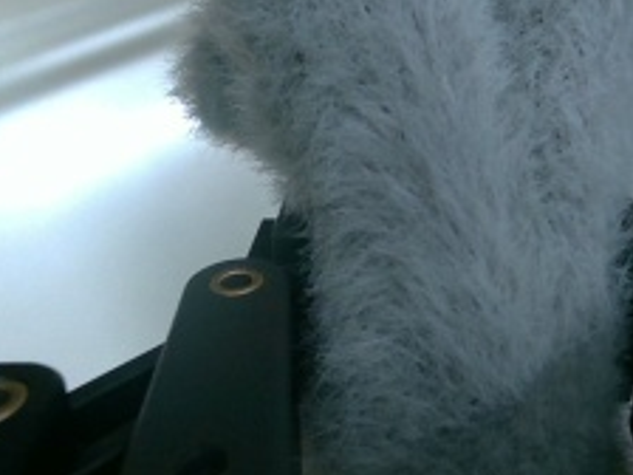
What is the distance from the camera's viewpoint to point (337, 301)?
7.7 cm

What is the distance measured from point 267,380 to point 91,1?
192 mm

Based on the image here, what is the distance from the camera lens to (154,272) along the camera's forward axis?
8.04 inches

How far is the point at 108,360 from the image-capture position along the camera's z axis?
19.8 cm

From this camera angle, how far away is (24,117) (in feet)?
0.679

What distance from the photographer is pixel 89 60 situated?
213 millimetres

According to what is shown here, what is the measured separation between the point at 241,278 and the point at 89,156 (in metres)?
0.144

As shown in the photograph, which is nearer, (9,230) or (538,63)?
(538,63)

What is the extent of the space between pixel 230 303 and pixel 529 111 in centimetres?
4.3

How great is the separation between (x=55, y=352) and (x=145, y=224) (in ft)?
0.148

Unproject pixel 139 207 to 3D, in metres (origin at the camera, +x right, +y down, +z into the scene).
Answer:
(-0.056, -0.010, 0.207)

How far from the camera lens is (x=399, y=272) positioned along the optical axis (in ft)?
0.244

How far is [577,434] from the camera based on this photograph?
0.237 feet

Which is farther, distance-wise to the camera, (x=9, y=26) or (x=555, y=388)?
(x=9, y=26)

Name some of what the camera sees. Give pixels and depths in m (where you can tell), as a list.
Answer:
- grey sock (467, 185)
- white bin (43, 213): 0.202 m

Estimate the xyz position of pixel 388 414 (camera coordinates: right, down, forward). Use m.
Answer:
(0.009, 0.021, 0.075)

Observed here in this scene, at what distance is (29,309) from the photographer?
19.7cm
